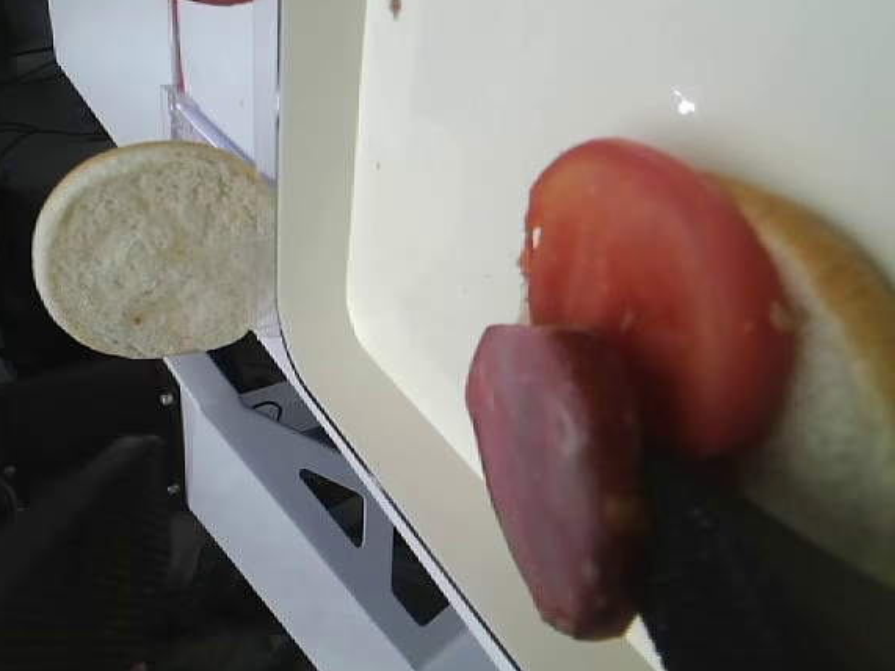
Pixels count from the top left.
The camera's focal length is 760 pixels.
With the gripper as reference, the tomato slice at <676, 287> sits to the right.
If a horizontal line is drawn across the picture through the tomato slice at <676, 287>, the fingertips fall below it.
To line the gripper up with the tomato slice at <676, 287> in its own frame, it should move 0.044 m right and 0.030 m up.
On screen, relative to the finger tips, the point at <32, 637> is lower.
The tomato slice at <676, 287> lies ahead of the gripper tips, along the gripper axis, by 0.013 m.
